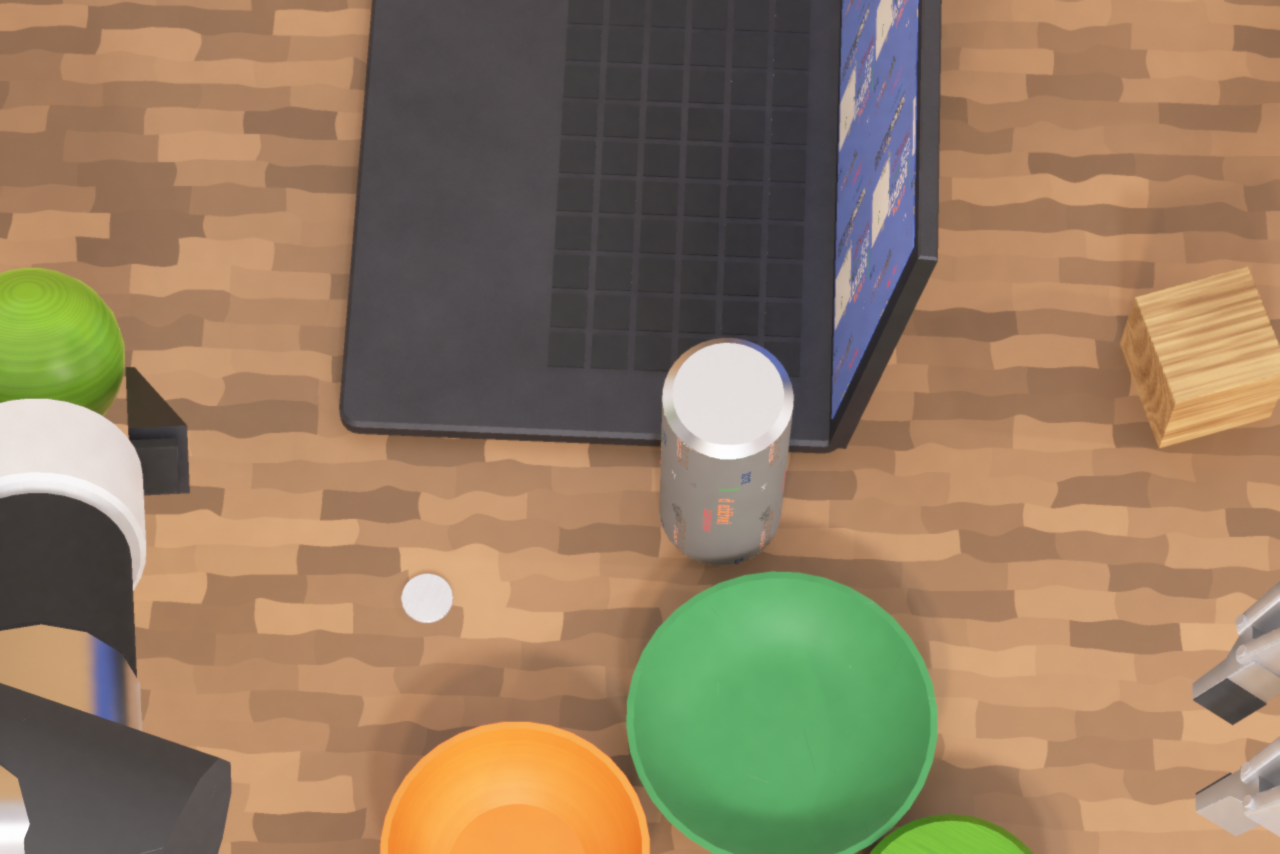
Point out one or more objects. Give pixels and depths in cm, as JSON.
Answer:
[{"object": "can", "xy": [724, 450], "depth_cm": 147.3}, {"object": "coin", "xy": [427, 598], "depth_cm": 158.6}]

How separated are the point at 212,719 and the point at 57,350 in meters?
0.212

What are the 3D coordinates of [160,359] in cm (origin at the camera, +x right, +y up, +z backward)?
(-21.3, 3.0, -163.0)

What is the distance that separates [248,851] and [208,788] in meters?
0.293

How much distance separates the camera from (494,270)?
1.634 metres

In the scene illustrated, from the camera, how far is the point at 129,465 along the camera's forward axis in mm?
1395

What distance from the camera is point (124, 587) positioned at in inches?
53.13

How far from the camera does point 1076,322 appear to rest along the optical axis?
5.378ft

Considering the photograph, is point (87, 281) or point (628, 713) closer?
point (628, 713)

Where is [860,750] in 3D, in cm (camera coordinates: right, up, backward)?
(9.4, -13.7, -155.9)

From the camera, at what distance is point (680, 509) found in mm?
1547

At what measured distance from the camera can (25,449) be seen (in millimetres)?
1365

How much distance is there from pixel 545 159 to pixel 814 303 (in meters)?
0.139

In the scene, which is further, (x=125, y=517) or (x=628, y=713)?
(x=628, y=713)

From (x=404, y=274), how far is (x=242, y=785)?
242mm

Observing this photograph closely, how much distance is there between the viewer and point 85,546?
134.2cm

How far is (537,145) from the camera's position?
1658 mm

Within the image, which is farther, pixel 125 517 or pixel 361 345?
pixel 361 345
